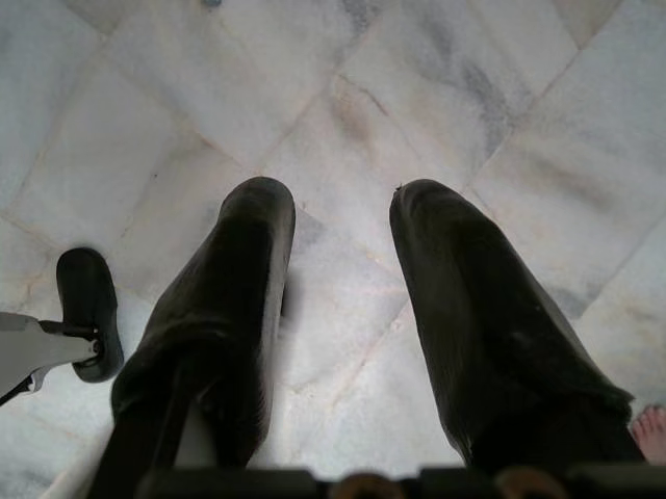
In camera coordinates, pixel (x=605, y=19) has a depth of 0.699 metres.
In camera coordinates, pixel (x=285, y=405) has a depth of 0.652 metres.
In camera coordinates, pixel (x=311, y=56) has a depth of 0.626 metres.
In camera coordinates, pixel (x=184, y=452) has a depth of 0.074 metres.
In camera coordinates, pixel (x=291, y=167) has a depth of 0.634 metres.
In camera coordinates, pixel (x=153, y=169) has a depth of 0.606 metres.
